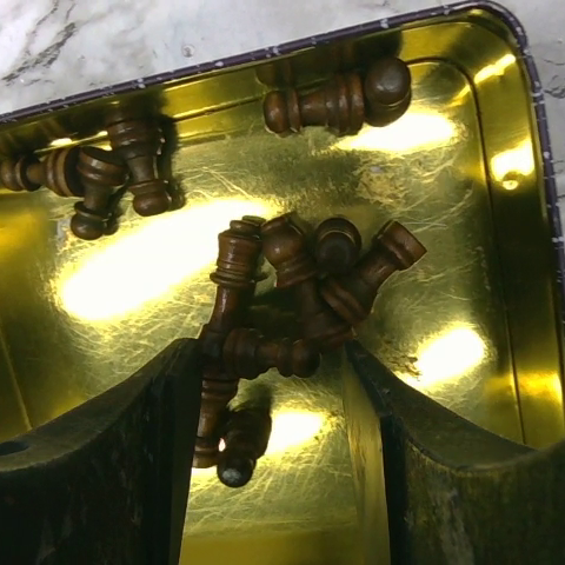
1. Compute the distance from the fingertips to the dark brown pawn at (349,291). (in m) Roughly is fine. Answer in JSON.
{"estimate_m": 0.03}
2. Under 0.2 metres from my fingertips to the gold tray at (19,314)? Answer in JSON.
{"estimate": true}
